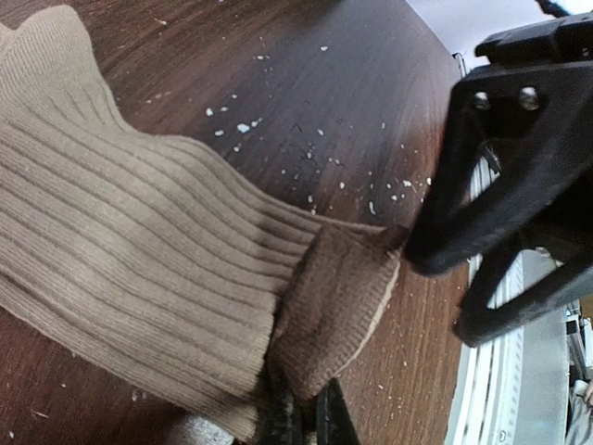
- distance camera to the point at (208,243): 10 centimetres
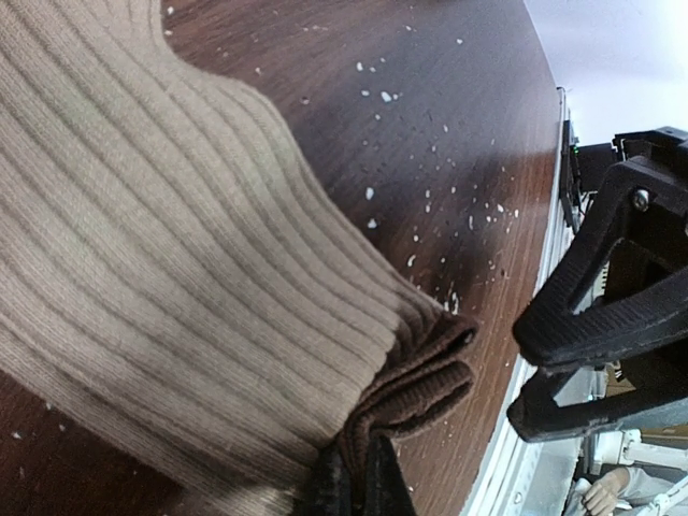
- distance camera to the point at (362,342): 10 centimetres
